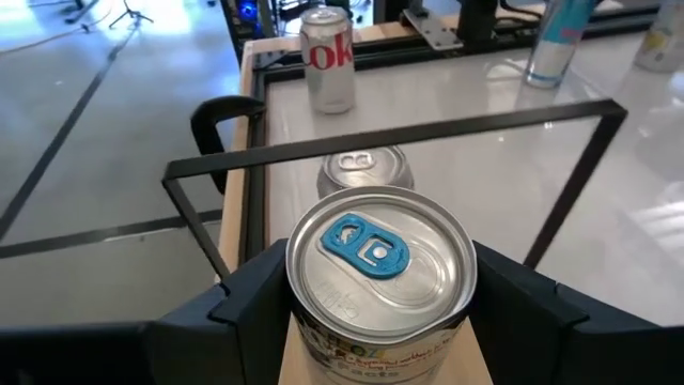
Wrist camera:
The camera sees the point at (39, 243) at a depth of 138.9 centimeters.
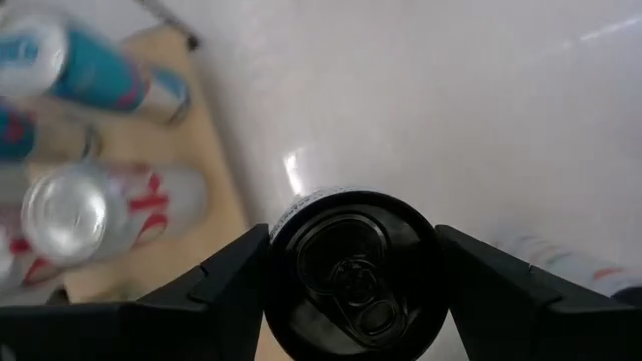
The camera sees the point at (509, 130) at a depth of 32.0 centimeters.
